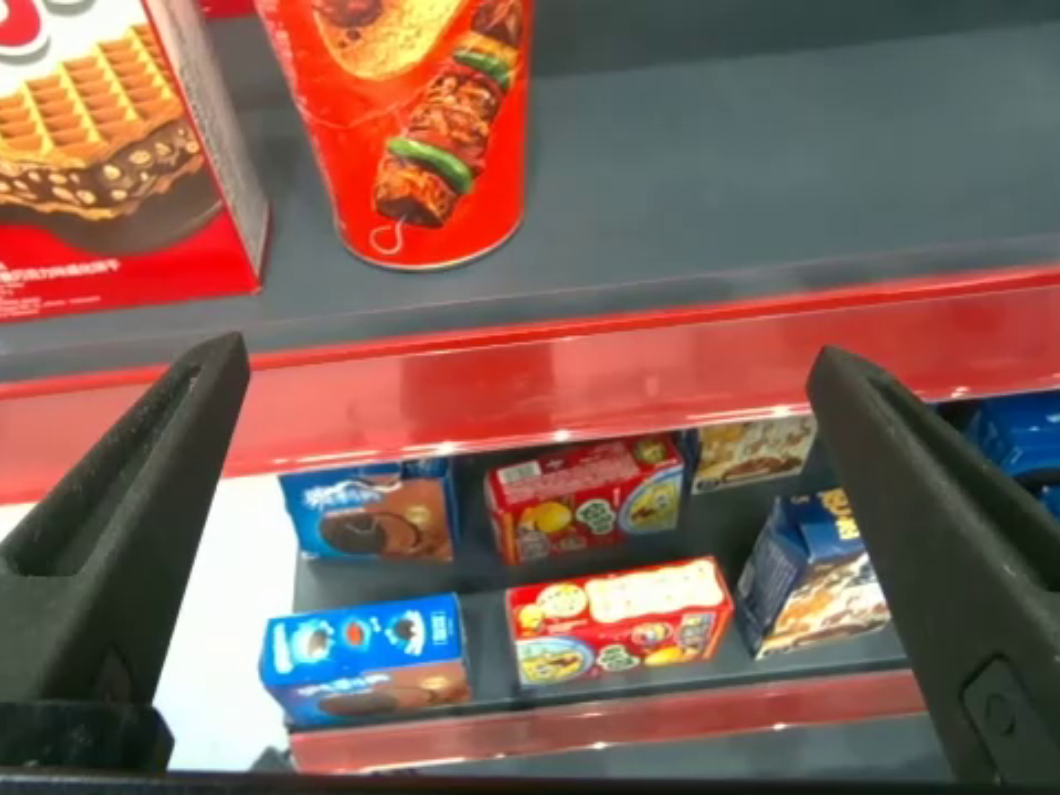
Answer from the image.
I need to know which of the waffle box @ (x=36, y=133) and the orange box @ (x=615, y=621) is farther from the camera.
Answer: the orange box
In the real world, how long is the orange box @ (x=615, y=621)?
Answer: 14.1 cm
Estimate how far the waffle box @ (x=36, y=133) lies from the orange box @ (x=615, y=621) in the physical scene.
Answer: 39.4 cm
